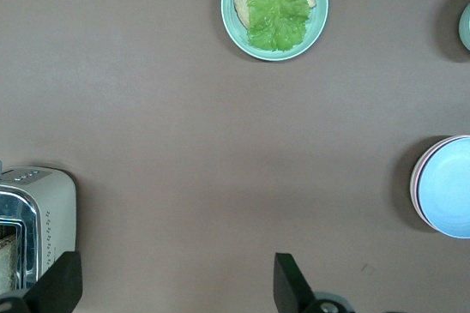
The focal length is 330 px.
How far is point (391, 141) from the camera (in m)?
0.66
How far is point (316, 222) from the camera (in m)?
0.68
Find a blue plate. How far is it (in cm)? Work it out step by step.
Pixel: (446, 198)
Edges: (443, 146), (443, 232)
Apparent span = 232 - 146 = 86 px
Real span ~ 16.9 cm
Depth = focal length * real span / apparent span = 330 * 16.9 / 86 = 64.8 cm
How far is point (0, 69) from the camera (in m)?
0.63
